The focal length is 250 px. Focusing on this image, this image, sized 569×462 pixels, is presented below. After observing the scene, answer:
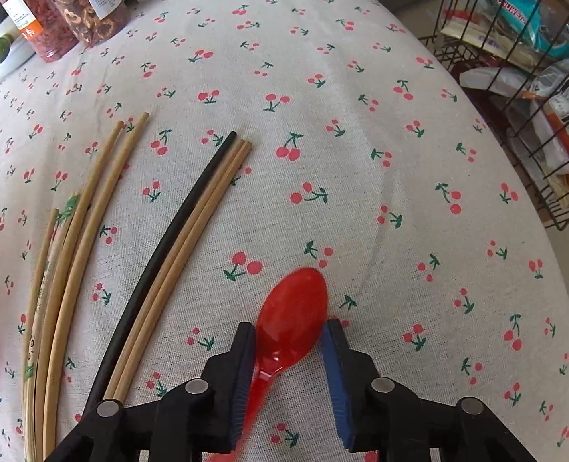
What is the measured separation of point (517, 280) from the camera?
12.0 centimetres

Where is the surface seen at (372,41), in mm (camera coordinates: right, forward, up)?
(65, 180, 143)

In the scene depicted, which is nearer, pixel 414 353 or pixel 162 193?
pixel 414 353

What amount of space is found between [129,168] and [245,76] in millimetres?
92

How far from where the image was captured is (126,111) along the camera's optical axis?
16.8cm

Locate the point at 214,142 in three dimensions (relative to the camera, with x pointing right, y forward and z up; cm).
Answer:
(-3.9, 15.6, 4.9)

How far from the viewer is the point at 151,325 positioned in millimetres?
123

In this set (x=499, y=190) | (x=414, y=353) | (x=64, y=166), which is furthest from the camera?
(x=64, y=166)

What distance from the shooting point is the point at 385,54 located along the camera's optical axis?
0.574 ft

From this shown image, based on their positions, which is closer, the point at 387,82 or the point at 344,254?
the point at 344,254

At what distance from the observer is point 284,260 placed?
0.134 metres

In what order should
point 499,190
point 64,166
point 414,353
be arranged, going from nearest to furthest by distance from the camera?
point 414,353
point 499,190
point 64,166

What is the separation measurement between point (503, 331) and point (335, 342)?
94mm

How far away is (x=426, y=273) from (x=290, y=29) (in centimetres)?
19.3

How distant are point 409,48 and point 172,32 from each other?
7.49 inches

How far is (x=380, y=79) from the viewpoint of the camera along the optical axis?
6.56 inches

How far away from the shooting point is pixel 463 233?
0.131 meters

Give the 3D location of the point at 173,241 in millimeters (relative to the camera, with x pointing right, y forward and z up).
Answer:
(-54, 136, -5)

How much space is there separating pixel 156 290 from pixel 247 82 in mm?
134

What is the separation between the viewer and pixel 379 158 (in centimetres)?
14.8

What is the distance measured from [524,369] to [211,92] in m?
0.243

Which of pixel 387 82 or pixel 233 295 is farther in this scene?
pixel 387 82

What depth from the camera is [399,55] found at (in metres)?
0.175
